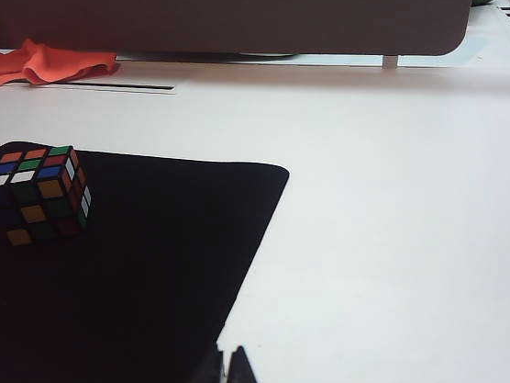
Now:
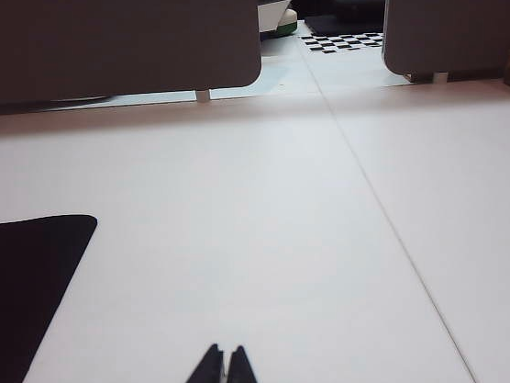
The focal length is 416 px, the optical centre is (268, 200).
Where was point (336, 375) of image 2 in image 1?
out of view
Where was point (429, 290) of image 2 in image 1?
out of view
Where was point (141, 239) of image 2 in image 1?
[331, 198]
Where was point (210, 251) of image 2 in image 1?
[404, 224]
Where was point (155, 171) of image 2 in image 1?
[341, 133]
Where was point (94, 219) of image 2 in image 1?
[286, 171]
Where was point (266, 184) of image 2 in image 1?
[466, 164]
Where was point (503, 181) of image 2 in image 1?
out of view
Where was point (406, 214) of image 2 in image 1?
out of view
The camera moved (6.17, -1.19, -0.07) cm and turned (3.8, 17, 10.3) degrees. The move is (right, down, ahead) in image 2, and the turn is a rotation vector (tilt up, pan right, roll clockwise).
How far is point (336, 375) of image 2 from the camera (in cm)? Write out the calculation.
In image 1: out of view, so can't triangulate
Estimated depth ≈ 25.3 cm
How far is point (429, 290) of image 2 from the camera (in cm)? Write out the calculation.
In image 1: out of view, so can't triangulate
Estimated depth ≈ 30.8 cm
